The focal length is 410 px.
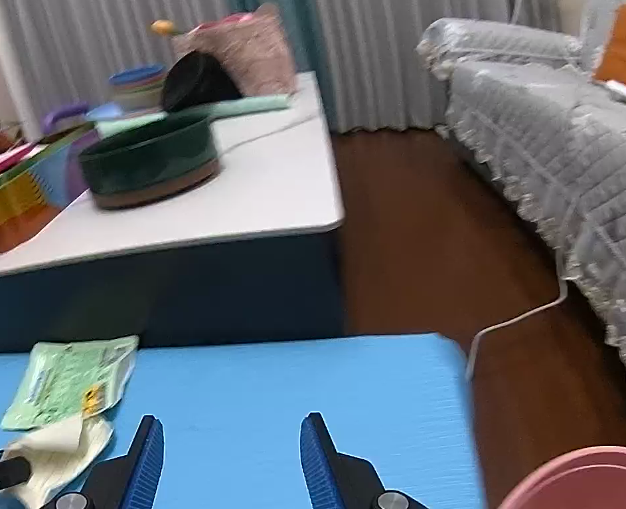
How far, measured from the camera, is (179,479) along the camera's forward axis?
215 millimetres

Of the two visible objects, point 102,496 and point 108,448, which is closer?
point 102,496

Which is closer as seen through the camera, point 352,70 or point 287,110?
point 287,110

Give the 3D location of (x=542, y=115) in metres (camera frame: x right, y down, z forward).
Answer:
(0.535, -0.334, 0.794)

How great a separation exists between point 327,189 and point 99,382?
9.43 inches

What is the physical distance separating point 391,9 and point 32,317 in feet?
6.61

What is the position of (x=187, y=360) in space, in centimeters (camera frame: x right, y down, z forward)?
(-10.0, 8.4, 30.7)

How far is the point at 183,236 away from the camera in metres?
0.28

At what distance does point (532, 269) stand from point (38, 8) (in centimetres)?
249.9

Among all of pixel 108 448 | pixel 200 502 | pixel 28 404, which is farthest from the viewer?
pixel 28 404

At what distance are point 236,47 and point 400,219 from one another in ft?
2.27

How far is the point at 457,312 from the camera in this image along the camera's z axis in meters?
0.82

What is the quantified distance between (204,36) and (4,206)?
55.5 cm

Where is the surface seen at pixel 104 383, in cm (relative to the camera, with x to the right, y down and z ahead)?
(-16.0, 9.8, 27.5)

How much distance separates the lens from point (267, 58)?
0.73m

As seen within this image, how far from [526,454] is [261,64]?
809 millimetres

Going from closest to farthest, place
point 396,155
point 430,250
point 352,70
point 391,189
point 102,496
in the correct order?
point 102,496 → point 430,250 → point 391,189 → point 396,155 → point 352,70

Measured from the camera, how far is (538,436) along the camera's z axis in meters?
0.54

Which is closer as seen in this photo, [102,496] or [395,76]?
[102,496]

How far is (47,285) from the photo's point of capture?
294mm

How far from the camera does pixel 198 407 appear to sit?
10.45 inches

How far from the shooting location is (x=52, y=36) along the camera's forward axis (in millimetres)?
1676

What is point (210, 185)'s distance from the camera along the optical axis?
0.37m
